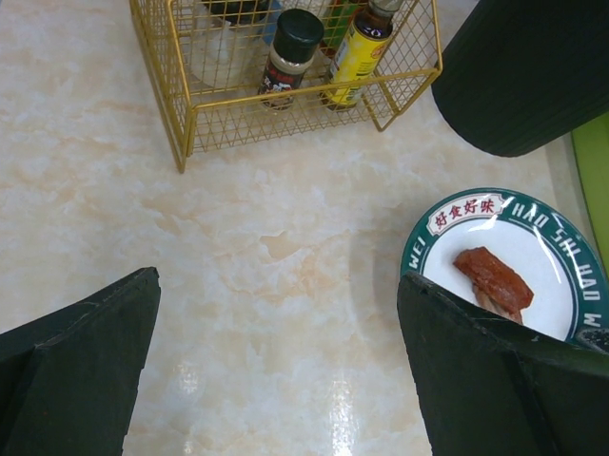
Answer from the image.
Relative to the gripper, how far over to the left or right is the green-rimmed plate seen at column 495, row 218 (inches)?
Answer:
right: 9.1 in
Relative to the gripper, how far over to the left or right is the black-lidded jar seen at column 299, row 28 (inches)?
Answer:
right: 0.8 in
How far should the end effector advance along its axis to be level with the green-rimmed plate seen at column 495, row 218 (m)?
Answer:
about 0.202 m
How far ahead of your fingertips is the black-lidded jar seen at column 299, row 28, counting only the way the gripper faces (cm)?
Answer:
about 26.8 cm
